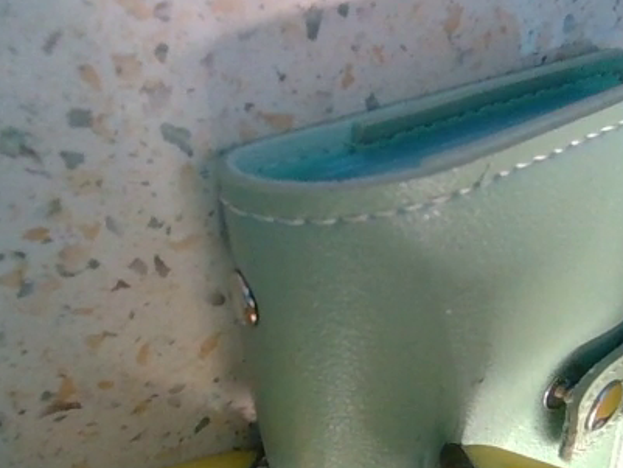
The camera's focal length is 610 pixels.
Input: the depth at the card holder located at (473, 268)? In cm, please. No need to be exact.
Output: 7 cm.
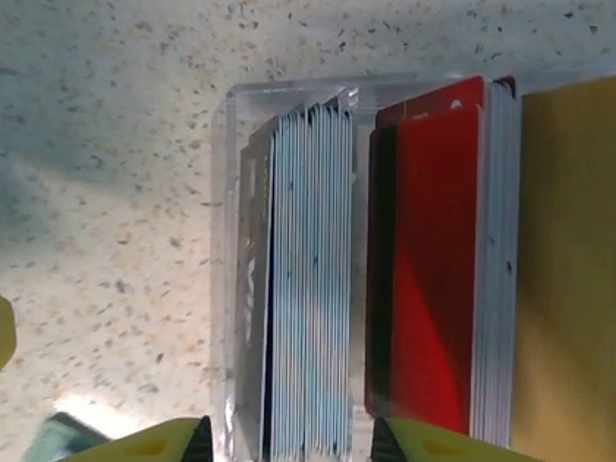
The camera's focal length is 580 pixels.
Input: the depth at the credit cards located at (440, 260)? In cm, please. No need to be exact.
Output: 14 cm.
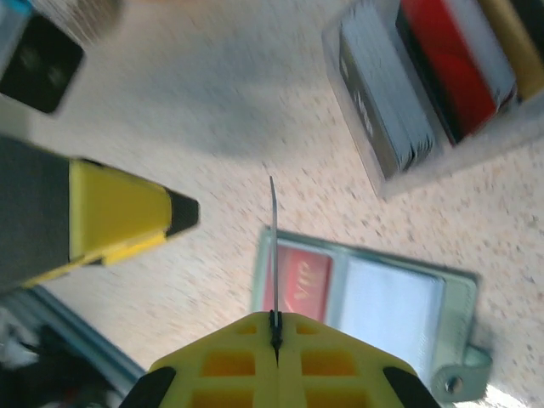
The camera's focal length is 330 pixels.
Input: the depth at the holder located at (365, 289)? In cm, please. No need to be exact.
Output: 23 cm.
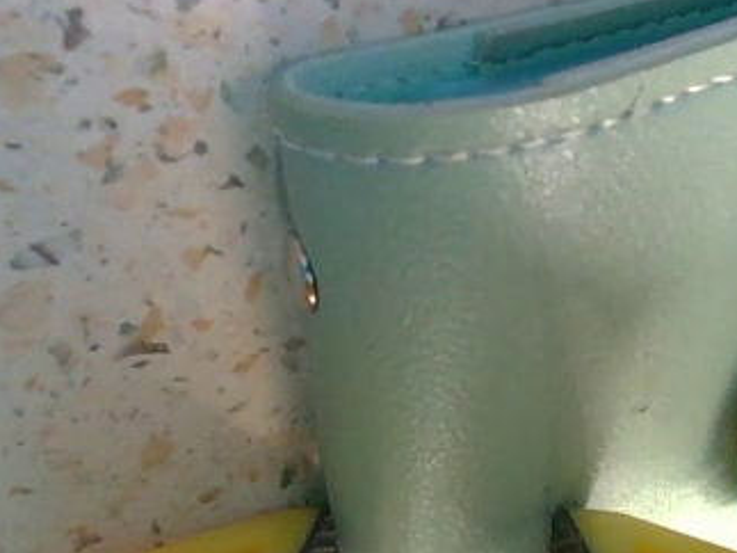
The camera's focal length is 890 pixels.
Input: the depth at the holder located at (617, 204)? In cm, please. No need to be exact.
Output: 7 cm.
